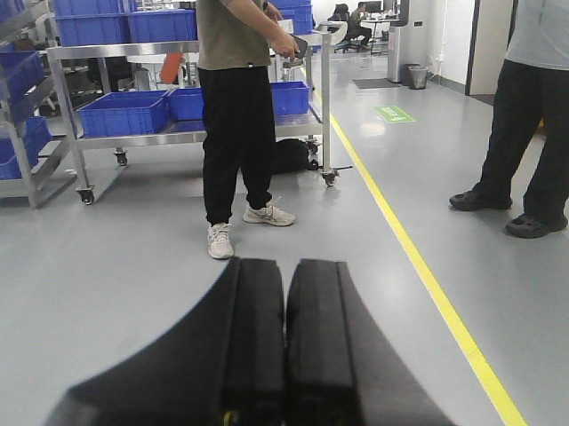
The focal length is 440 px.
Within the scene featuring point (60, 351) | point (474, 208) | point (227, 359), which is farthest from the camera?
point (474, 208)

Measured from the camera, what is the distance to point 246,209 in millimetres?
2207

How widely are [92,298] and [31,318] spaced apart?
0.690 ft

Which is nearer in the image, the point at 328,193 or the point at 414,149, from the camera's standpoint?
the point at 328,193

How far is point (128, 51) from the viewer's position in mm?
2232

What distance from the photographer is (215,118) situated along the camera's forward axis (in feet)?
5.85

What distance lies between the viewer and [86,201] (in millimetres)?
2497

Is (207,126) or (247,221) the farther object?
(247,221)

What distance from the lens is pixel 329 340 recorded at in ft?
0.26

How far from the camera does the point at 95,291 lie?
173.2cm

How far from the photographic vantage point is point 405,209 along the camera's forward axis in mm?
2239

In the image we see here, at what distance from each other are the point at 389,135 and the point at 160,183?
180.2 cm

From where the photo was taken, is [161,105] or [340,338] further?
[161,105]

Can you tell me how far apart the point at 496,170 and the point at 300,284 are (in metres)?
2.25

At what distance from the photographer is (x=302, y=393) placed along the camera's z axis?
7.0cm

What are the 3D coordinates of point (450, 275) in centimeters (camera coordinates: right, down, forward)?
(67.4, 32.2, 170.4)

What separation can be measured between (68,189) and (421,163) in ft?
7.27

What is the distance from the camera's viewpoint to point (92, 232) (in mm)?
2186

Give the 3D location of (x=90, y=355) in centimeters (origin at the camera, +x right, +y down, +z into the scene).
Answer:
(-59.0, 52.4, 141.8)

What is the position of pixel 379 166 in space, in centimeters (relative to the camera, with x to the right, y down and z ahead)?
(66.9, -16.6, 283.4)

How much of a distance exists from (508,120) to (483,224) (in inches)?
19.00

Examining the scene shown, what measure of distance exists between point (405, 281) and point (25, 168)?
2.02m

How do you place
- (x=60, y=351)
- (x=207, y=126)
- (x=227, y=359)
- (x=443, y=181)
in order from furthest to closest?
(x=443, y=181)
(x=207, y=126)
(x=60, y=351)
(x=227, y=359)
